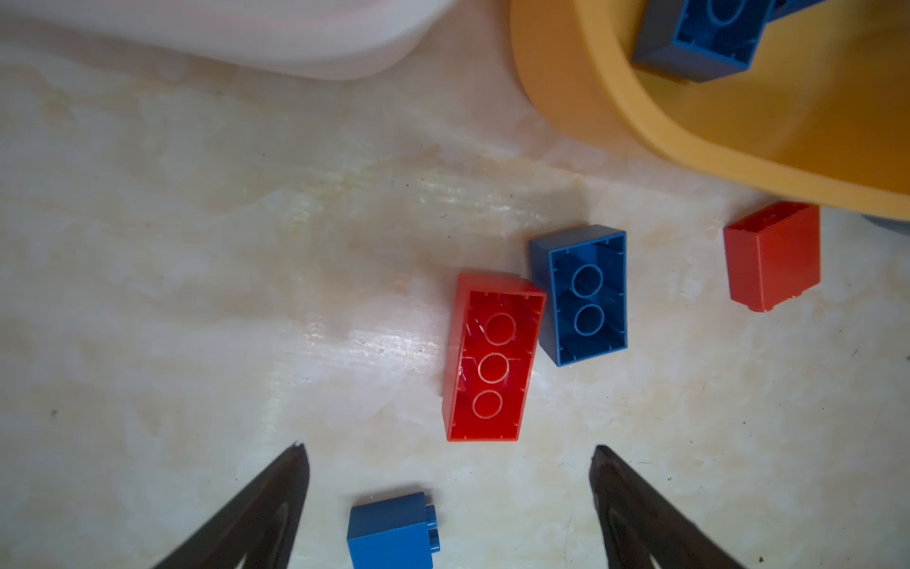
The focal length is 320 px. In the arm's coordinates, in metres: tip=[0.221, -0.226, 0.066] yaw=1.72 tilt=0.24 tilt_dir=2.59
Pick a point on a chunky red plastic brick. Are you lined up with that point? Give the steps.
Chunky red plastic brick: pixel (772, 243)
Where the gripper would land: (426, 359)
Offset right in the image: about 0.155 m
Offset up in the image: about 0.049 m
Image right, in the arm's axes = (cos(yaw), sin(yaw)) = (cos(1.72), sin(1.72)) = (-0.149, 0.989)
Image up, in the arm's axes = (-sin(yaw), cos(yaw)) = (-0.989, -0.149)
Move = offset right * image right + offset up * image up = 0.155 * (-0.149, 0.989) + 0.049 * (-0.989, -0.149) = (-0.072, 0.146) m
Target = tip + move = (0.221, -0.226) + (-0.072, 0.146) = (0.149, -0.080) m
Distance to move = sqrt((-0.072)^2 + 0.146^2) = 0.163 m
Lined up (within 0.02 m)? 0.163 >= 0.02, so no
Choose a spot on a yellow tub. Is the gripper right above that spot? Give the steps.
Yellow tub: pixel (797, 127)
Where the gripper would land: (426, 359)
Offset right in the image: about 0.162 m
Offset up in the image: about 0.095 m
Image right, in the arm's axes = (cos(yaw), sin(yaw)) = (cos(1.72), sin(1.72)) = (-0.149, 0.989)
Image up, in the arm's axes = (-sin(yaw), cos(yaw)) = (-0.989, -0.149)
Move = offset right * image right + offset up * image up = 0.162 * (-0.149, 0.989) + 0.095 * (-0.989, -0.149) = (-0.118, 0.146) m
Target = tip + move = (0.221, -0.226) + (-0.118, 0.146) = (0.103, -0.080) m
Distance to move = sqrt((-0.118)^2 + 0.146^2) = 0.188 m
Lined up (within 0.02 m)? 0.188 >= 0.02, so no
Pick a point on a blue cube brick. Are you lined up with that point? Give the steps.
Blue cube brick: pixel (579, 257)
Where the gripper would land: (426, 359)
Offset right in the image: about 0.062 m
Offset up in the image: about 0.046 m
Image right, in the arm's axes = (cos(yaw), sin(yaw)) = (cos(1.72), sin(1.72)) = (-0.149, 0.989)
Image up, in the arm's axes = (-sin(yaw), cos(yaw)) = (-0.989, -0.149)
Move = offset right * image right + offset up * image up = 0.062 * (-0.149, 0.989) + 0.046 * (-0.989, -0.149) = (-0.055, 0.054) m
Target = tip + move = (0.221, -0.226) + (-0.055, 0.054) = (0.166, -0.172) m
Distance to move = sqrt((-0.055)^2 + 0.054^2) = 0.077 m
Lined up (within 0.02 m)? 0.077 >= 0.02, so no
